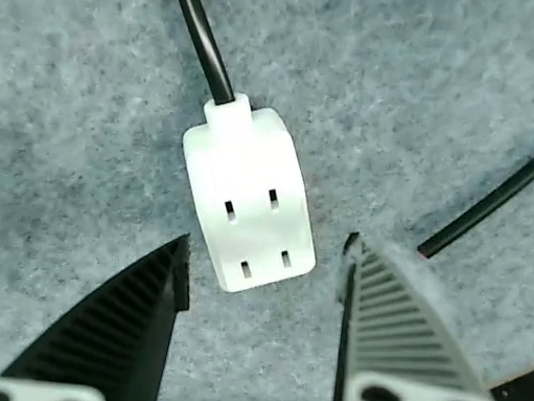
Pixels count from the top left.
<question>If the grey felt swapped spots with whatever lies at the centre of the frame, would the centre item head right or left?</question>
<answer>left</answer>
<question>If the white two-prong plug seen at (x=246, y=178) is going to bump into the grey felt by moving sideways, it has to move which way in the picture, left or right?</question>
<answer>left</answer>
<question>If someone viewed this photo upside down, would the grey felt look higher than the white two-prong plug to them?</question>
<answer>no</answer>
